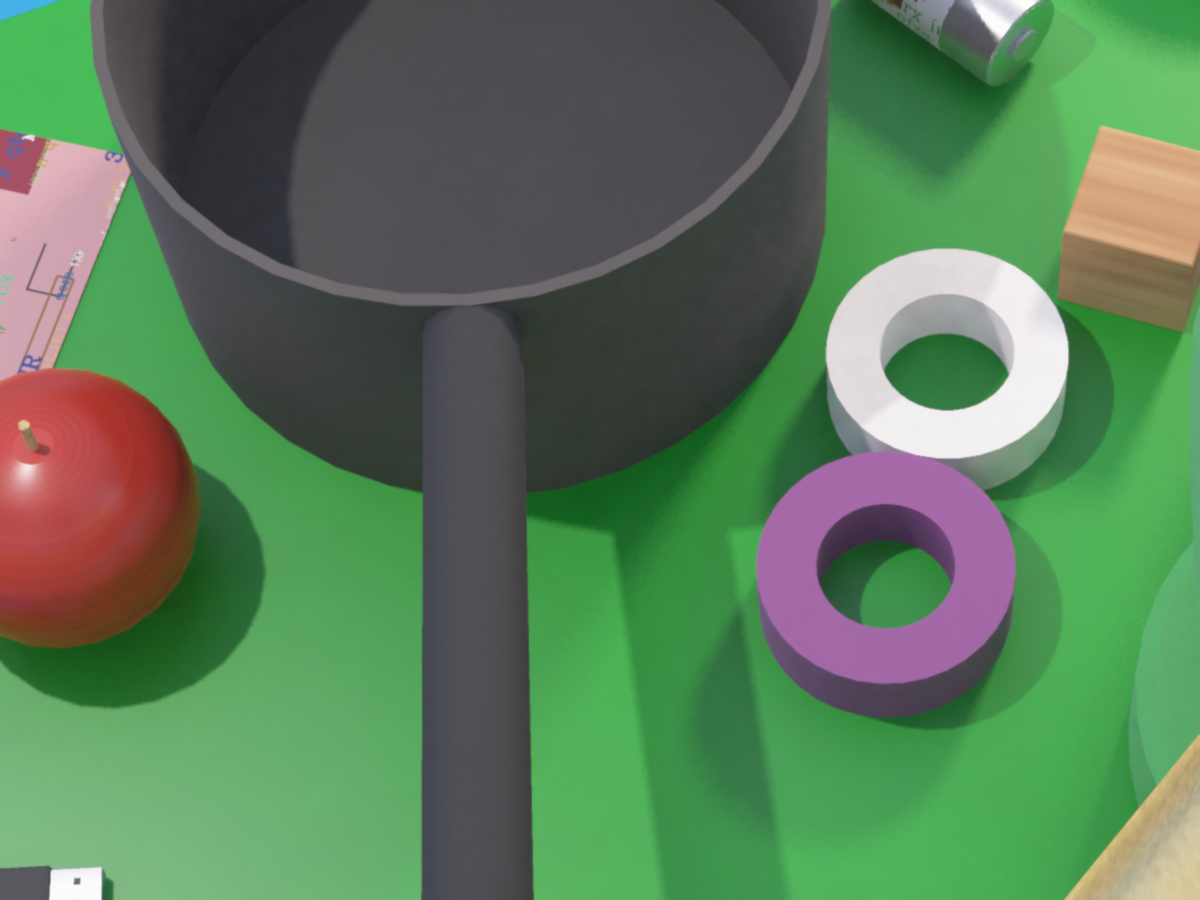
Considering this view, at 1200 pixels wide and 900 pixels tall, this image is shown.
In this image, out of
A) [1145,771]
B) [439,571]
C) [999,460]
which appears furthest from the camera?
[999,460]

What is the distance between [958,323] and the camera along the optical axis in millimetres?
892

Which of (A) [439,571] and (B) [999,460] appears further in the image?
(B) [999,460]

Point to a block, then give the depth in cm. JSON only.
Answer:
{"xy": [1135, 231], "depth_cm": 87.0}

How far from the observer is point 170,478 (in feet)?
2.760

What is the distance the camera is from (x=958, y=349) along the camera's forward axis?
894 mm

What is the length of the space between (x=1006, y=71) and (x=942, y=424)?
10.9 cm

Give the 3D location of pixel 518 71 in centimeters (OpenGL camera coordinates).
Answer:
(-2.1, 9.6, -93.6)

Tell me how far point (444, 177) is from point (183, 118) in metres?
0.067

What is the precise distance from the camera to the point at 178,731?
33.87 inches

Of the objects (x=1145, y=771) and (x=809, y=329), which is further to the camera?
(x=809, y=329)

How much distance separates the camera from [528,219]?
3.003 ft

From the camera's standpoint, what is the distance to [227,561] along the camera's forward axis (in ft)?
2.889

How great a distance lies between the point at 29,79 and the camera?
3.118 ft

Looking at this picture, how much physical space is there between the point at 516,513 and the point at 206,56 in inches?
8.22

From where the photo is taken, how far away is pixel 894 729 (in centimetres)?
84.8

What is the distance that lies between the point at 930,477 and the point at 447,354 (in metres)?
0.130

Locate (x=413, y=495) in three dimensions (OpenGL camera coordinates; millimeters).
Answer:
(-45, -11, -886)
